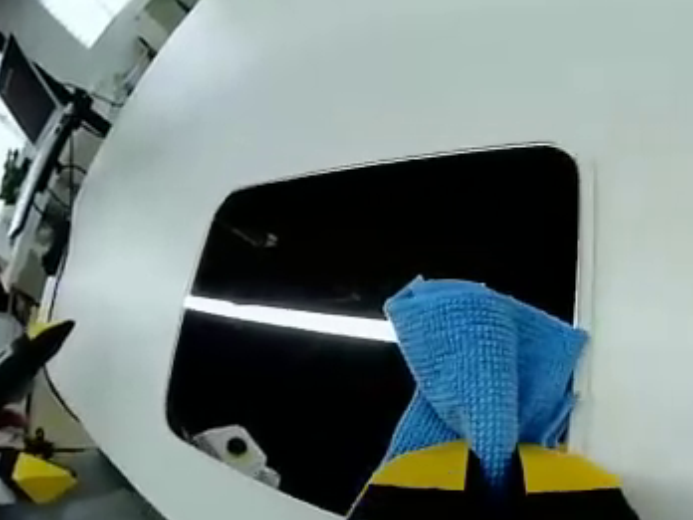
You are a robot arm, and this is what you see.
Input: What's the z-distance of the surface at (228,2) from the camera?
(A) 63 centimetres
(B) 33 centimetres
Output: A
Input: Tell me if the surface at (401,355) is beyond 7 centimetres from the camera.
(A) No
(B) Yes
Output: B
Input: Quick one: depth of the surface at (208,58)?
(A) 81 centimetres
(B) 50 centimetres
Output: B
Input: Please identify which of the surface at (245,96) and the surface at (269,475) is nearest the camera.
(A) the surface at (269,475)
(B) the surface at (245,96)
Output: A
Input: is the surface at (305,513) closer than 10 centimetres to the camera
(A) Yes
(B) No
Output: B
Input: From this vantage point, how far off is the surface at (423,160)?
(A) 9 centimetres
(B) 19 centimetres
(C) 89 centimetres
(D) 41 centimetres
Output: B
